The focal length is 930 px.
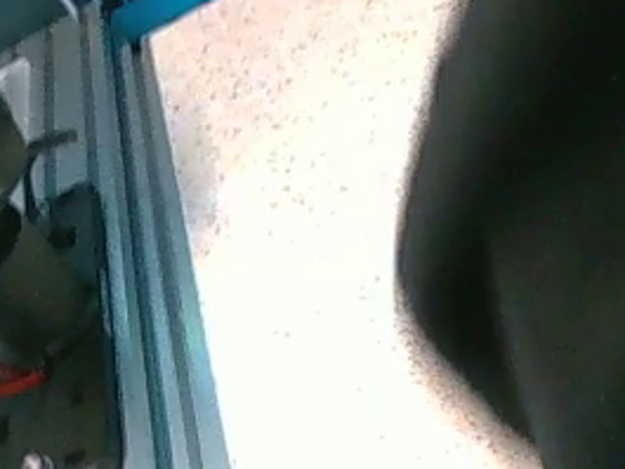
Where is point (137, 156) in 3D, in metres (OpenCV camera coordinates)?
(-0.100, -0.043, 0.534)

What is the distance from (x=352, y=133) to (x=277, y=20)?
13.5cm

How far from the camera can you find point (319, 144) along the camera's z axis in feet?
1.541

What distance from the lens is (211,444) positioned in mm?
368

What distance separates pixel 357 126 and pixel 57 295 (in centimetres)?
16.7

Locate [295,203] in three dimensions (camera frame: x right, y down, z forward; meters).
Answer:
(-0.008, -0.014, 0.446)

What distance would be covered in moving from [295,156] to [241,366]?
0.417 feet

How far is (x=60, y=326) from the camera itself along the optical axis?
419 millimetres

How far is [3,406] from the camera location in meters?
0.419

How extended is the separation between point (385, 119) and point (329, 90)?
48 millimetres

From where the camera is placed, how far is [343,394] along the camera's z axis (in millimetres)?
357

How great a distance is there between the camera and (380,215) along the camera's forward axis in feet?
1.369

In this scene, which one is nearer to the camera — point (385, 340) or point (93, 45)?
point (385, 340)

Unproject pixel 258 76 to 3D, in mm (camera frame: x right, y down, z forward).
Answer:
(-31, -87, 535)

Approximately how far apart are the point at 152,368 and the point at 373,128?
6.25 inches

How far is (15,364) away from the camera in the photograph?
41.6cm

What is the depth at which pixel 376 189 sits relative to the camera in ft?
1.414

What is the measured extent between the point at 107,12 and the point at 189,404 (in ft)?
1.285

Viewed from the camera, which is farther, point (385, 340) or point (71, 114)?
point (71, 114)

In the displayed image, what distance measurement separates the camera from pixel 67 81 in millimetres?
629
